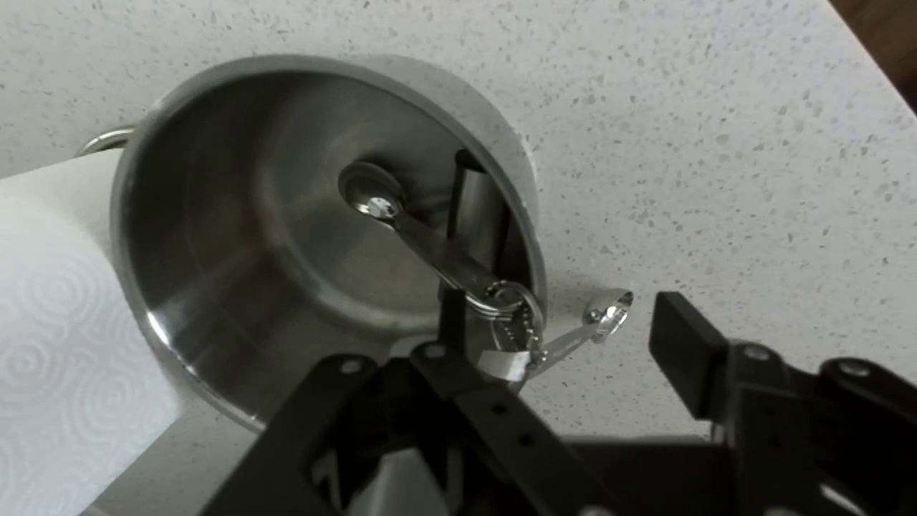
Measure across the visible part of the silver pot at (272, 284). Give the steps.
Real span ≈ 18.8 cm
Opposite edges: (126, 295), (511, 129)
Span in the image = √((511 - 126)² + (295 - 129)²) = 419 px
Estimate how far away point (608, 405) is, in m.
0.33
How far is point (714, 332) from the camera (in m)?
0.13
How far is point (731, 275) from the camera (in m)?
0.28
